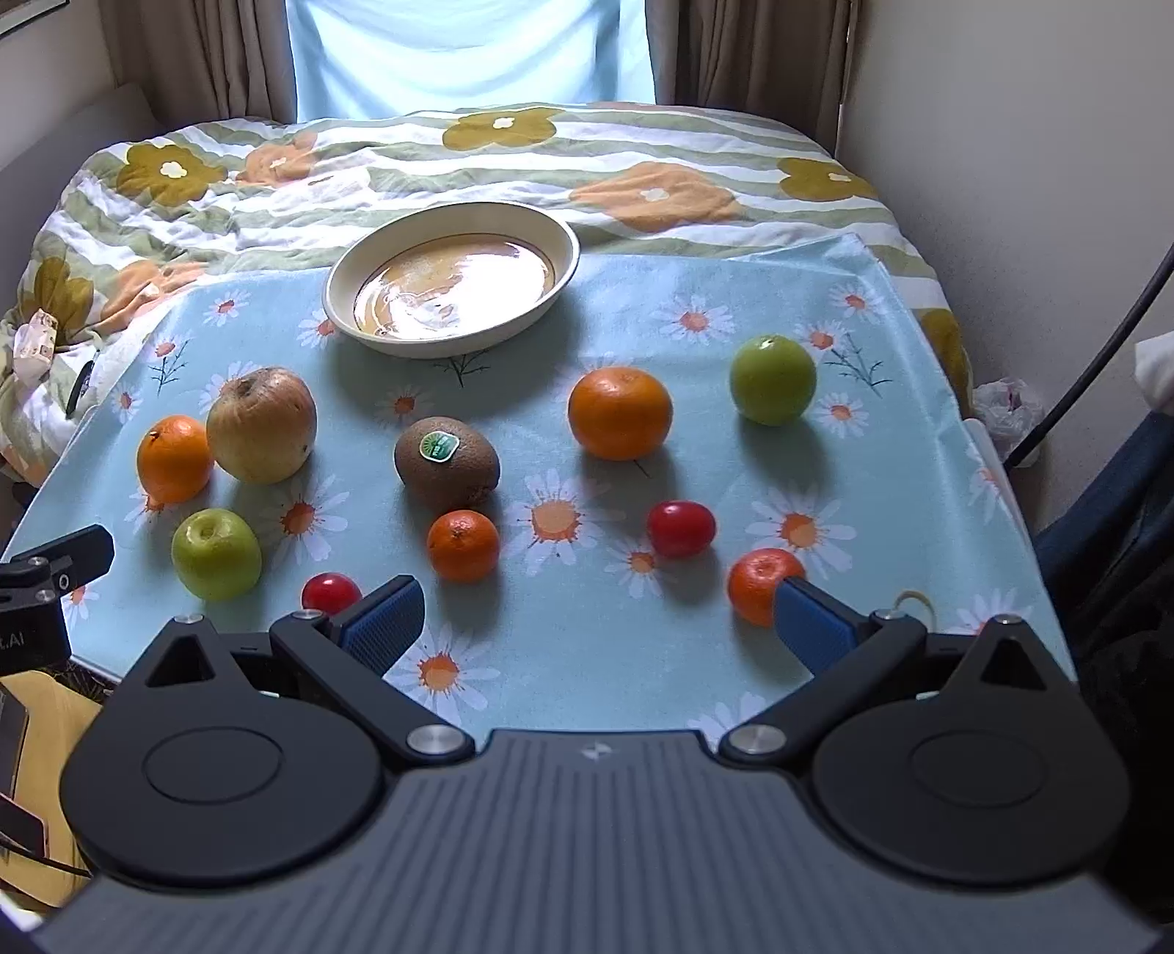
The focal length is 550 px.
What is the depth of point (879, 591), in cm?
26.1
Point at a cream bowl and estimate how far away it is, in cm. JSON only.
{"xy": [503, 220], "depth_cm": 44.9}
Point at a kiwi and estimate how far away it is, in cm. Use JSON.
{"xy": [467, 478], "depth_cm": 27.5}
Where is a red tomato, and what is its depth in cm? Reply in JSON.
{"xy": [682, 528], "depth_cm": 26.6}
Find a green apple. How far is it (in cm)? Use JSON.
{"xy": [213, 544], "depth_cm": 22.9}
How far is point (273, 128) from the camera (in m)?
1.205
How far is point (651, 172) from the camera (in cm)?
92.6
